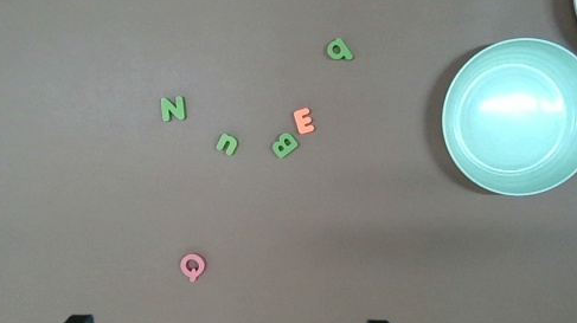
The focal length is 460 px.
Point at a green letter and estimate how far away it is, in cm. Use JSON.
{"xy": [170, 109], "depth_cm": 61.5}
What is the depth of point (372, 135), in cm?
61.1
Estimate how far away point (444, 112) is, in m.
0.578
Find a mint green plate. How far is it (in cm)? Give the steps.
Position in the image: (523, 110)
Edge pixels: (521, 38), (521, 194)
Size in pixels = 194 - 38 = 156 px
True size ≈ 19.8 cm
Distance = focal length * true size / size in pixels = 460 * 19.8 / 156 = 58.4 cm
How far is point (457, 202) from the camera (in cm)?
61.4
